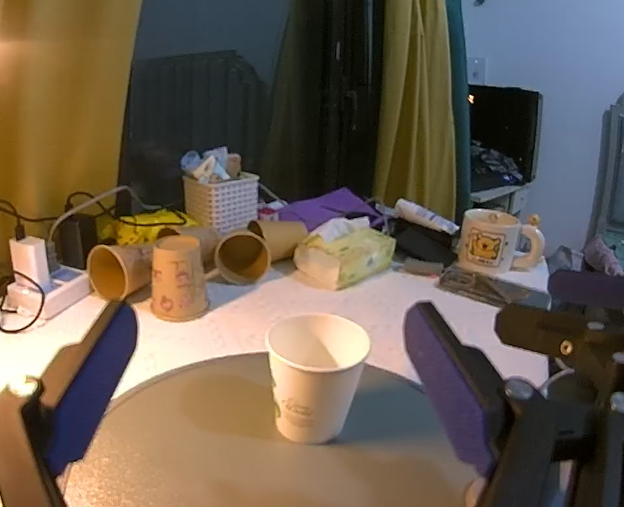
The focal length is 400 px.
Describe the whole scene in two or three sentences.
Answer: A gripper with dark blue pads on its fingers is open around a white paper cup that stands on a round grey surface. Behind it, a white table holds several brown paper cups, a pack of tissues, a woven-look basket, a power strip and a mug. Yellow curtains hang beside a dark window in the background.
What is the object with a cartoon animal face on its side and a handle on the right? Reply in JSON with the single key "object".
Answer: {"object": "mug"}
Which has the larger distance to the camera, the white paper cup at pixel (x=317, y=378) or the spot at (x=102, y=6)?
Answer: the spot at (x=102, y=6)
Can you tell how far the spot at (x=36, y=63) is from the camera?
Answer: 13.4 inches
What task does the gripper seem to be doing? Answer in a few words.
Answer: Reaching to grasp a paper cup
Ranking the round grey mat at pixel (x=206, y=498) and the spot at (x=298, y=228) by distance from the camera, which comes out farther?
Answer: the spot at (x=298, y=228)
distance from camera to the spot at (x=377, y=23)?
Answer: 43.6 inches
